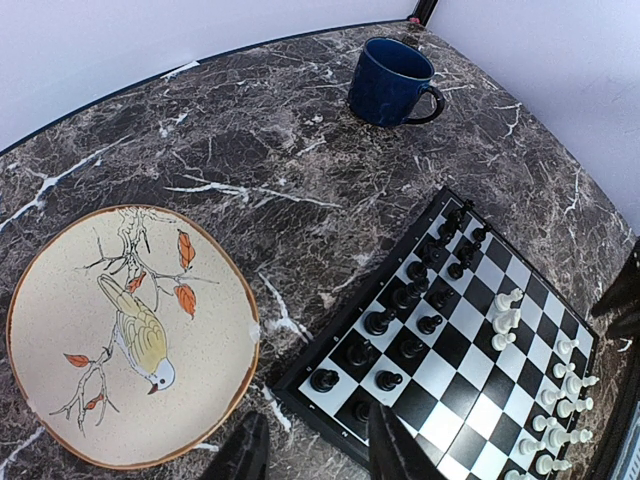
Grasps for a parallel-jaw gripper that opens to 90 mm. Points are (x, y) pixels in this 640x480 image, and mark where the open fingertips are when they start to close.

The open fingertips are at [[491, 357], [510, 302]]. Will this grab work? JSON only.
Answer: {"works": false, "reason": "blocked"}

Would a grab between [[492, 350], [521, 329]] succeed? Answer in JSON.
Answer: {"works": true}

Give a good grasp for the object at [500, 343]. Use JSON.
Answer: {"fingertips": [[493, 312], [508, 350]]}

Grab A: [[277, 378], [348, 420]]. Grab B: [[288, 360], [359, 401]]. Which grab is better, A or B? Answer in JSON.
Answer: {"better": "B", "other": "slips"}

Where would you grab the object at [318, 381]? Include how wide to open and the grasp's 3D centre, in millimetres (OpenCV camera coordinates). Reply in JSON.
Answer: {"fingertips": [[301, 381], [344, 378]], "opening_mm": 32, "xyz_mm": [9, 98, 232]}

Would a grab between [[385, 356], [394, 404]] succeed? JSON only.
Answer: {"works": true}

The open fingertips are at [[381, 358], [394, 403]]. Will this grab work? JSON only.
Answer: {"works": true}

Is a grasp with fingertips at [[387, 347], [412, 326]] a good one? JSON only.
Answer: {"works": false, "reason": "slips"}

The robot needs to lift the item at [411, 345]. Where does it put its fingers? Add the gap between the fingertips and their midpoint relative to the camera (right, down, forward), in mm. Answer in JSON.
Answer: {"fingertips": [[398, 328], [416, 369]], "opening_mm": 37, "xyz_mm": [77, 86, 257]}

